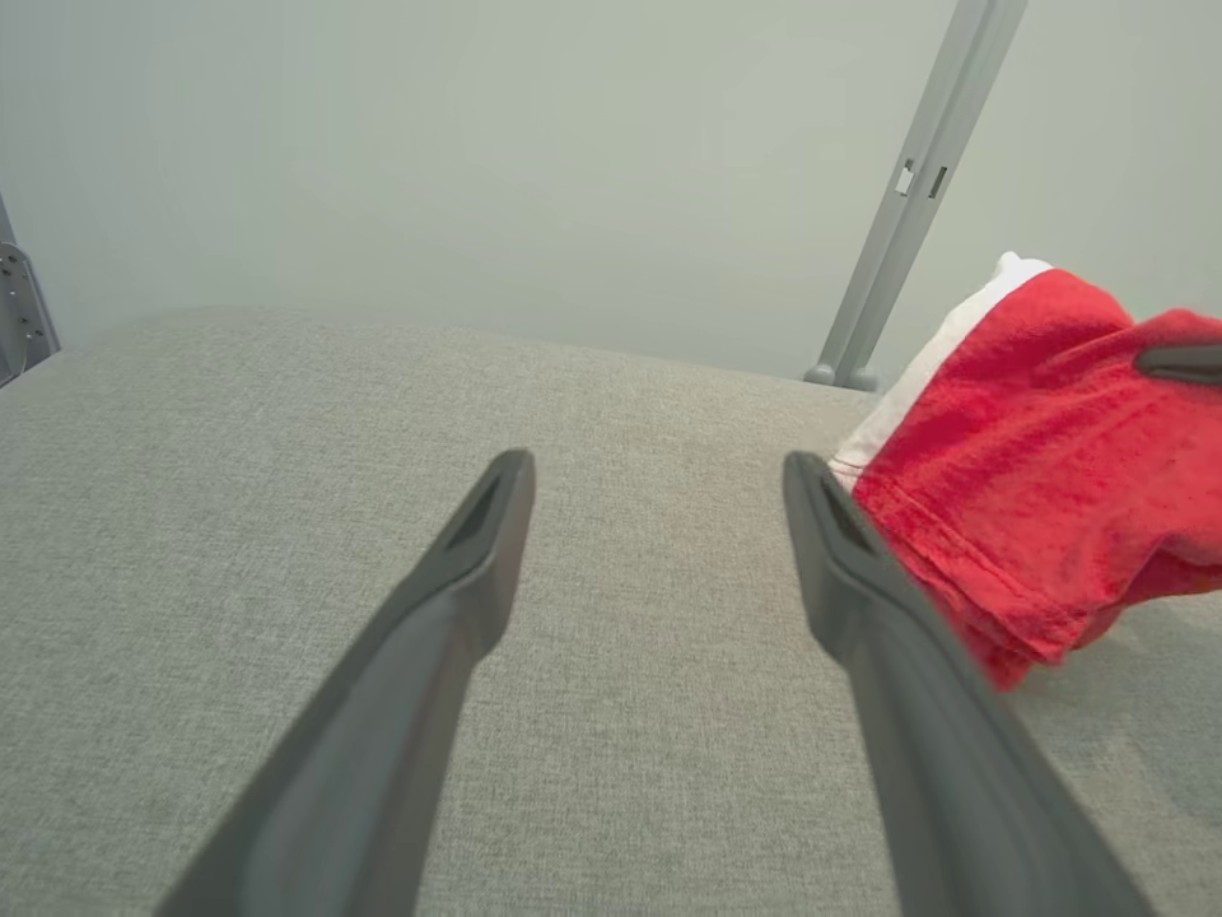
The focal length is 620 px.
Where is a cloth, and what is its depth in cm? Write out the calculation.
Location: (1082, 488)
Edges: (928, 347), (1218, 587)
Span in pixels = √((1218 − 928)² + (587 − 347)²) = 376 px
True span ≈ 13.9 cm
Depth = focal length × true span / span in pixels = 620 × 13.9 / 376 = 22.9 cm
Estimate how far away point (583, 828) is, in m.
0.19
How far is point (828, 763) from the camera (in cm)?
22.0
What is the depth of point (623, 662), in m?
0.24
